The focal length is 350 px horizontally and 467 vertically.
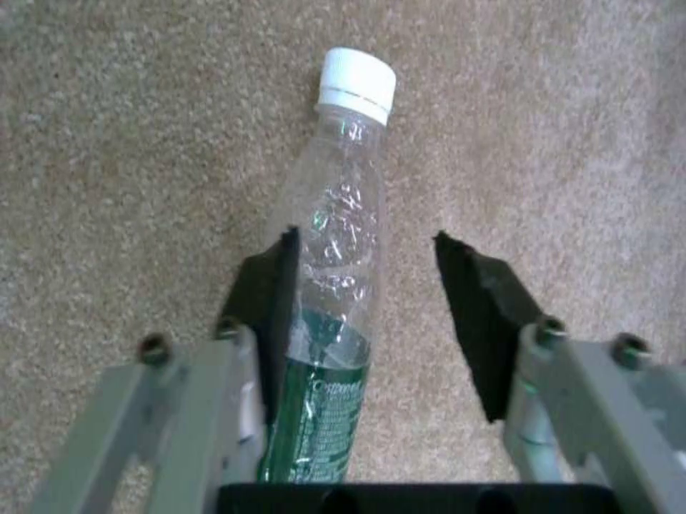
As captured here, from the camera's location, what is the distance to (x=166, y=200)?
141 millimetres

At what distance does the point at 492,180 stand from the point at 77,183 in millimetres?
217

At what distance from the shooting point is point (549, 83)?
22.5cm

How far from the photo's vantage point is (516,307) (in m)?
0.093

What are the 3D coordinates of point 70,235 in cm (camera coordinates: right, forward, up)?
(-10.3, 12.9, 0.6)

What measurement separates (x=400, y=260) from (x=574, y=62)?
0.529 feet

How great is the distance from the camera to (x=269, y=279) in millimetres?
99

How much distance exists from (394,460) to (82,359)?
196 mm

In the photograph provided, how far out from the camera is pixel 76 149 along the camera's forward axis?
0.124 m

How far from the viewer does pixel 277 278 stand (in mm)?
100

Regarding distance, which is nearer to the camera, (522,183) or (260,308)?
(260,308)

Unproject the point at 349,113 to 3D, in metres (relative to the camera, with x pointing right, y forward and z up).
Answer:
(0.003, 0.143, 0.045)

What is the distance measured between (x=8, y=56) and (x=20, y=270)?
55 millimetres

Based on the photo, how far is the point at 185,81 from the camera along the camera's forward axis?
13.3 cm

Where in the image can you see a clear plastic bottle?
(335,235)

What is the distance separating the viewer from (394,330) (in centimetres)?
21.5

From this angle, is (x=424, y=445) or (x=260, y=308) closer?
(x=260, y=308)

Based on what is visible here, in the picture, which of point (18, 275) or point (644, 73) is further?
point (644, 73)
